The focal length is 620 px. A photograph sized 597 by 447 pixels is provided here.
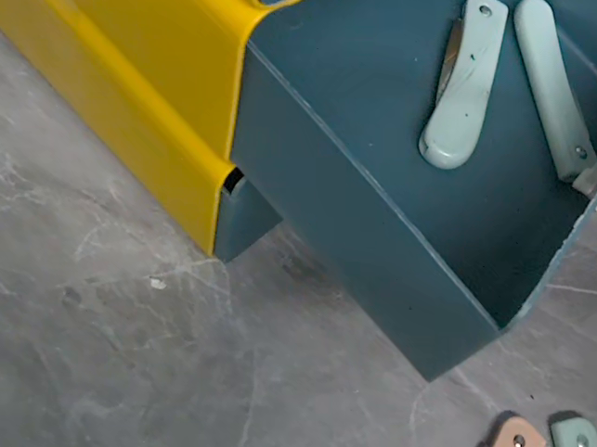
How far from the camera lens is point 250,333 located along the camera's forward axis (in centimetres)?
29.3

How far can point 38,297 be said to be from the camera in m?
0.290

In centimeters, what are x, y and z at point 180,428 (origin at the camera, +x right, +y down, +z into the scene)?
(-3.9, 7.2, 27.4)

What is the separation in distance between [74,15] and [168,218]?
91 millimetres

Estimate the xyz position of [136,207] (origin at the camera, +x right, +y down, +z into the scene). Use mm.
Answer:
(-65, -9, 311)

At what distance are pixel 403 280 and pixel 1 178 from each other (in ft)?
0.639

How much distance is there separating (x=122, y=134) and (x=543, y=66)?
18.5cm

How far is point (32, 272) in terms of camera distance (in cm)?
29.4

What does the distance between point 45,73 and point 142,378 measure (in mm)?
137

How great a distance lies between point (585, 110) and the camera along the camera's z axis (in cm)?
27.7

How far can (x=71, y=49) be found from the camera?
0.277m

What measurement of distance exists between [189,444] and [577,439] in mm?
171

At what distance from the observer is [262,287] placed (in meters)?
0.302

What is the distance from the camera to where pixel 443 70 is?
0.868 ft

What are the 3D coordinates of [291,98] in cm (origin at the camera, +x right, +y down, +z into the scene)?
(-0.1, -3.3, 17.9)

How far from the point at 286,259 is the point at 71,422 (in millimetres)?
97

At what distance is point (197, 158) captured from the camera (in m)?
0.242

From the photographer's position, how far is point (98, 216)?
30.7 centimetres
